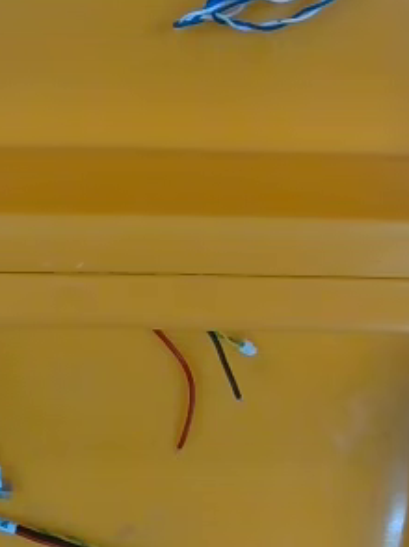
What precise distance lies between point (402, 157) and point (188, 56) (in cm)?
7.6

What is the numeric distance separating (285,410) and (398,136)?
10.4 centimetres

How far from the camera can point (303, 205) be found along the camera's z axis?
19.6 cm

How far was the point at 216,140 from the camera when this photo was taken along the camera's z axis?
0.782 ft

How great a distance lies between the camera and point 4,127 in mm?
232

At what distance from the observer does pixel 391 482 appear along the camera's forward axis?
287 millimetres

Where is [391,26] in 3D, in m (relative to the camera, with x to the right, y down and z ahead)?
(0.057, -0.075, 0.231)

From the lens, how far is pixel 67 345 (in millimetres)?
258

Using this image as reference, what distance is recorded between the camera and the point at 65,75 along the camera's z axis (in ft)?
0.75

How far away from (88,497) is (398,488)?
0.398 ft

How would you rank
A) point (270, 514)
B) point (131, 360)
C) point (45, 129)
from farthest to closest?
point (270, 514) > point (131, 360) > point (45, 129)

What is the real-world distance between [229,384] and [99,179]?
96 millimetres

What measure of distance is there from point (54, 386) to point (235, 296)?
10.3cm

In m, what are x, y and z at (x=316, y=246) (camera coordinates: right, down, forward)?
(0.028, -0.006, 0.186)

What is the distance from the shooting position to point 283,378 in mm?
268

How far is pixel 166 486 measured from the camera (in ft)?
0.92

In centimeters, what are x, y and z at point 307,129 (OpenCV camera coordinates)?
(3.3, -4.6, 23.9)

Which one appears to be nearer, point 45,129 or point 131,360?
point 45,129

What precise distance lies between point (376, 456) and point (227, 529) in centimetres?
6.5

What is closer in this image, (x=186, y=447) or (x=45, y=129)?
(x=45, y=129)

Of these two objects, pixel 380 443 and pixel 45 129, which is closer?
pixel 45 129

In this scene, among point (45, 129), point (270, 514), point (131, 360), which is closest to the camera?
point (45, 129)

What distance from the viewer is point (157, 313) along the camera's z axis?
18.9cm
